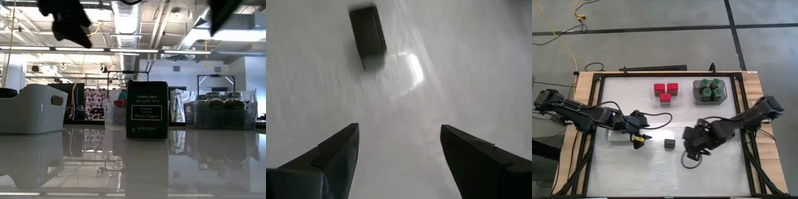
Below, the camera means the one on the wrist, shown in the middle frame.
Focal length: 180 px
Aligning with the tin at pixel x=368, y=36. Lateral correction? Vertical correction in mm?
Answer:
29 left and 53 up
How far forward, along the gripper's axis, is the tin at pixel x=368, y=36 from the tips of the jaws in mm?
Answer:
128
